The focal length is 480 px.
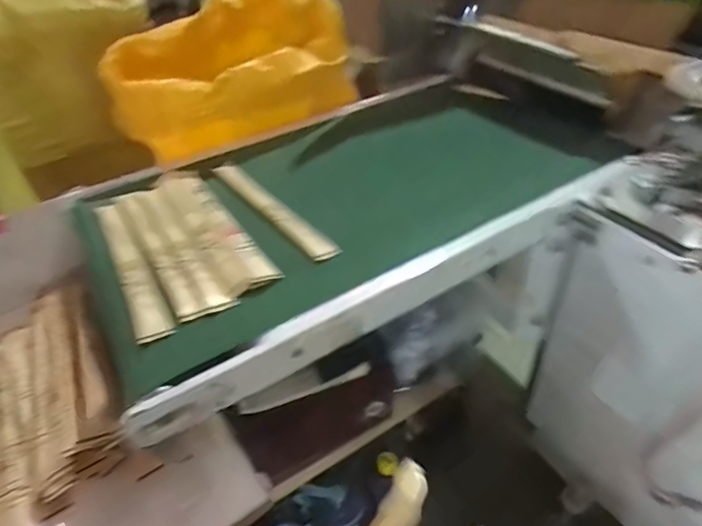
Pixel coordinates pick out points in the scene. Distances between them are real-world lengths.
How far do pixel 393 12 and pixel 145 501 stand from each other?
2.788 ft

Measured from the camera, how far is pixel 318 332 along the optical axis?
1.585 ft

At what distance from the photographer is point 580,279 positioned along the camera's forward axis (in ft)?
2.139

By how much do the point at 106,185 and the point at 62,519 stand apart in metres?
0.446

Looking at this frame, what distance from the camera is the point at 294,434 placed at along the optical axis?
0.598 m

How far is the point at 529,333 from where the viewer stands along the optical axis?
77.1 centimetres

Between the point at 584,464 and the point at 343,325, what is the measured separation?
558mm

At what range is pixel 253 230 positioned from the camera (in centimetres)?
58.5

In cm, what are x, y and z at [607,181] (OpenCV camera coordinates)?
(31.9, -10.1, 60.0)

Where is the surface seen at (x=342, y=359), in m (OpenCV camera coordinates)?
(-0.011, 0.122, 0.614)

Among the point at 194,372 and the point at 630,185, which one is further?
the point at 630,185

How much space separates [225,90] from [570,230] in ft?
1.773

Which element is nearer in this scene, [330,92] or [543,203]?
[543,203]

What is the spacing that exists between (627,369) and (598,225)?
0.209m

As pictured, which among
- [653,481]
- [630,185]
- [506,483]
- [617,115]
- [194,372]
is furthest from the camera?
[506,483]

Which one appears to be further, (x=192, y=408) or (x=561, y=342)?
(x=561, y=342)

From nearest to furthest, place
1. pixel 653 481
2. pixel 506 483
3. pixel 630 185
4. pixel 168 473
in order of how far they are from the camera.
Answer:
pixel 168 473, pixel 630 185, pixel 653 481, pixel 506 483

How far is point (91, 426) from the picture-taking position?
54.9 centimetres

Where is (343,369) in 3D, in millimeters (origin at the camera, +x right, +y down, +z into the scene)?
(-10, 138, 626)

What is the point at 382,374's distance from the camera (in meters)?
0.657

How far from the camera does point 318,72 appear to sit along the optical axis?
0.855 meters

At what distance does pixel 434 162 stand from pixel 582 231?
0.226 meters

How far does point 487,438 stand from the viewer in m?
0.935
